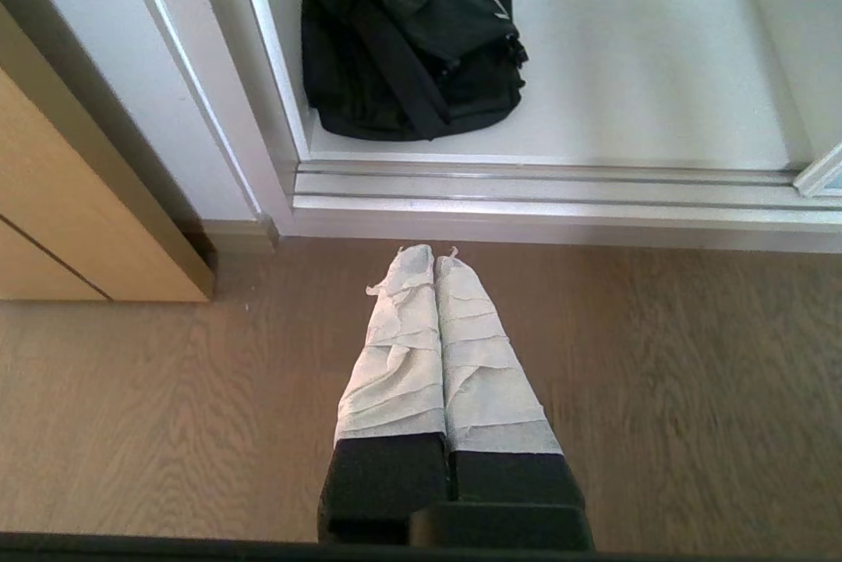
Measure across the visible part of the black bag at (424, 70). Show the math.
Actual span ≈ 33.8 cm
Edge pixels: (303, 70), (518, 70)
Span in pixels = 518 - 303 = 215 px
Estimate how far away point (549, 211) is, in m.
0.75
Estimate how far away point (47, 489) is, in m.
0.68
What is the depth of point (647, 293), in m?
0.77
